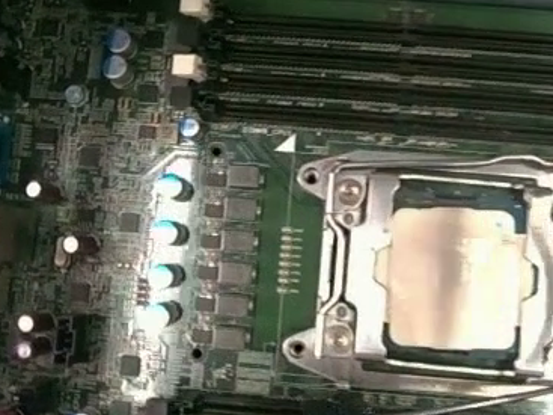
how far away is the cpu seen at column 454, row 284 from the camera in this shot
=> 18.5 centimetres
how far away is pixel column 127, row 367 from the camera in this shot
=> 19.9 centimetres
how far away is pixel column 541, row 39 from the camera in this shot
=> 19.5 centimetres
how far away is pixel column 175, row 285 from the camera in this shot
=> 19.8 centimetres
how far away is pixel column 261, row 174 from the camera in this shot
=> 20.1 centimetres
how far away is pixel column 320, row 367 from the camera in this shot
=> 19.3 centimetres
